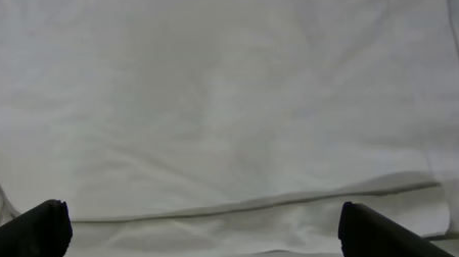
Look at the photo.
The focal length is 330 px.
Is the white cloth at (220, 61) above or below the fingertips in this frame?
Above
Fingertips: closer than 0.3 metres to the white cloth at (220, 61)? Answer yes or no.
Yes
